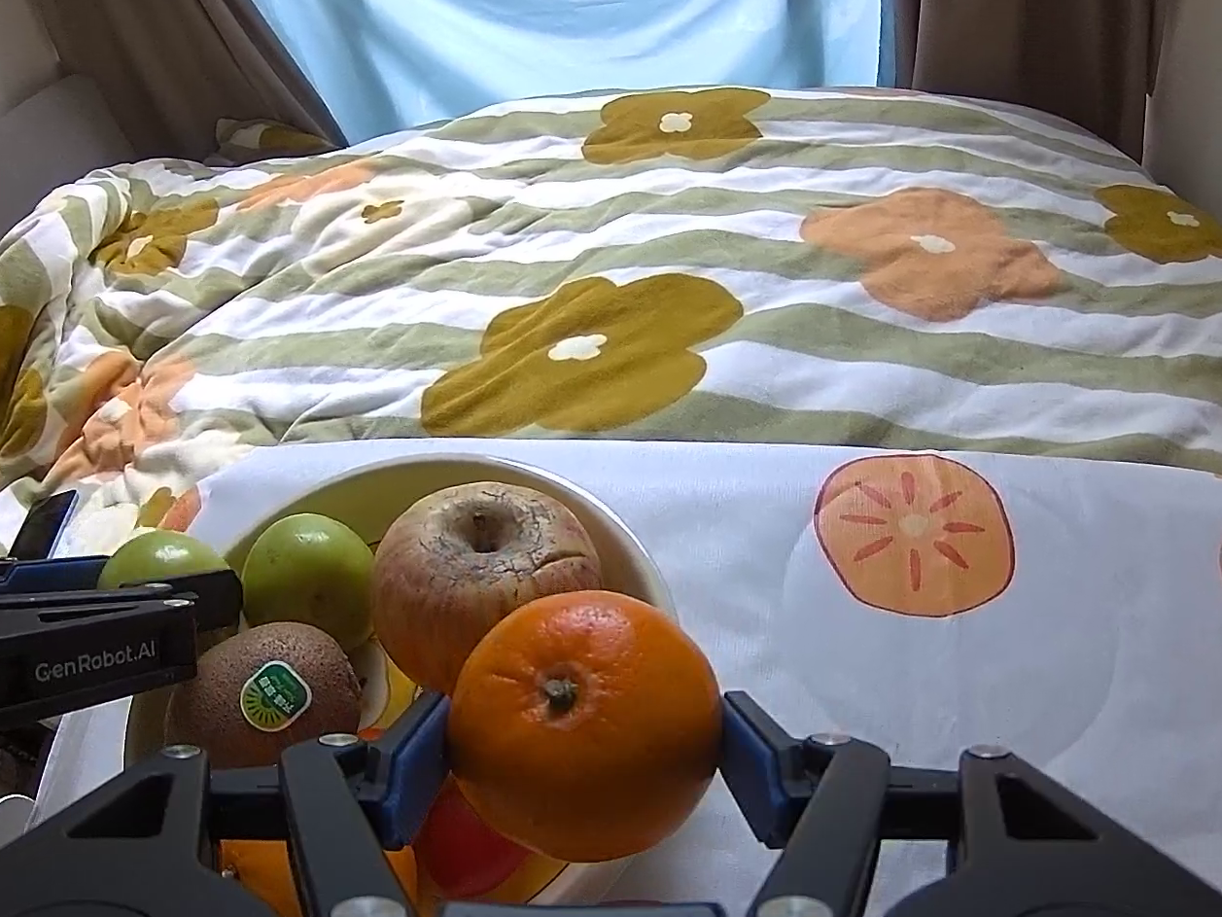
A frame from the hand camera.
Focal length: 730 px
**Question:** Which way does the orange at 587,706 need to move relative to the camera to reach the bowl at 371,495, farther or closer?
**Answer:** Farther

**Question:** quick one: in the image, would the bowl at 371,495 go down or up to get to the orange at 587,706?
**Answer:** Down

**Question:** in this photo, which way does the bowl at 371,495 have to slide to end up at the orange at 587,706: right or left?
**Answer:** Right

